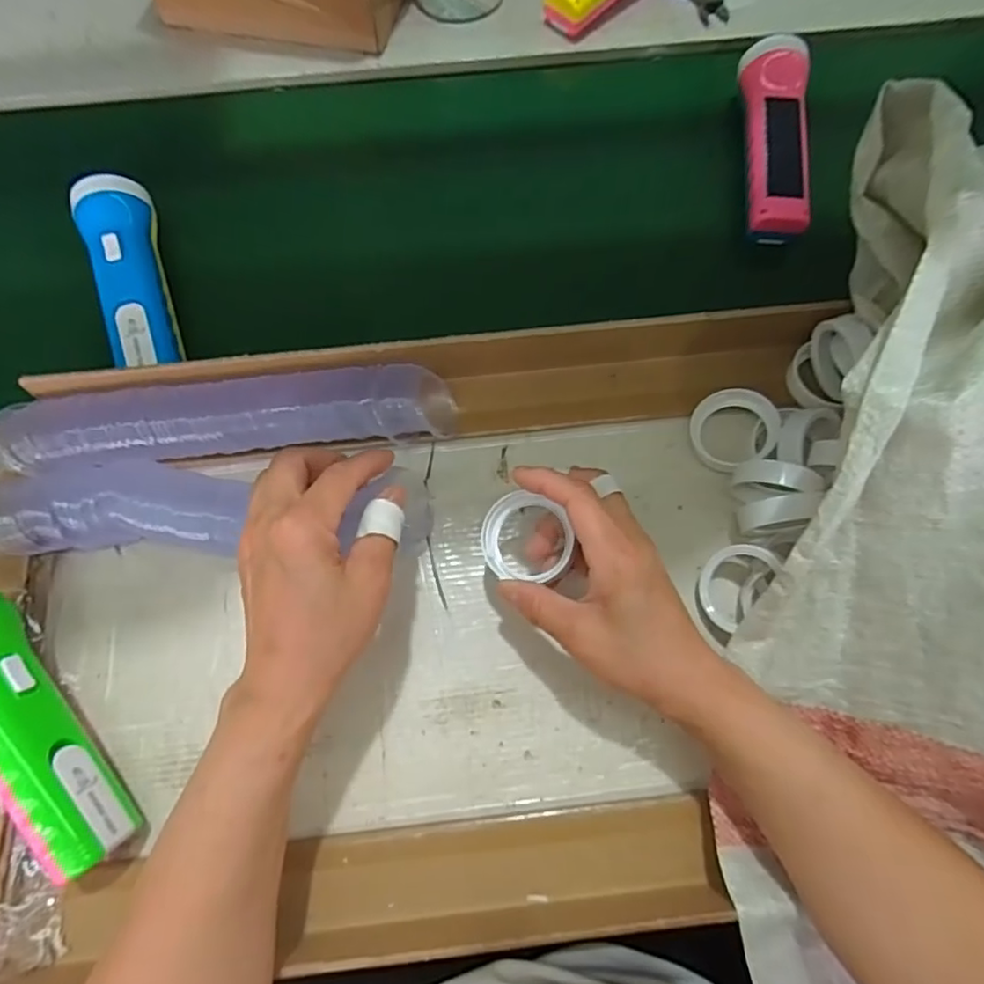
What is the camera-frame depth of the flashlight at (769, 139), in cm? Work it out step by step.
Edge pixels: (776, 35), (775, 244)
Physical size across the line of sight ~ 16.5 cm
Size in pixels = sqrt((776 - 775)**2 + (244 - 35)**2) = 209 px
Focal length ~ 620 px
Depth = focal length * physical size / size in pixels = 620 * 16.5 / 209 = 48.9 cm
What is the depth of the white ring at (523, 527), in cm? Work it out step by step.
Edge pixels: (480, 537), (576, 537)
Physical size across the line of sight ~ 5.4 cm
Size in pixels = 576 - 480 = 96 px
Depth = focal length * physical size / size in pixels = 620 * 5.4 / 96 = 34.9 cm
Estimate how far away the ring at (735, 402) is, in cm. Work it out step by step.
Edge pixels: (688, 429), (780, 429)
Physical size across the line of sight ~ 6.0 cm
Size in pixels = 780 - 688 = 92 px
Depth = focal length * physical size / size in pixels = 620 * 6.0 / 92 = 40.4 cm
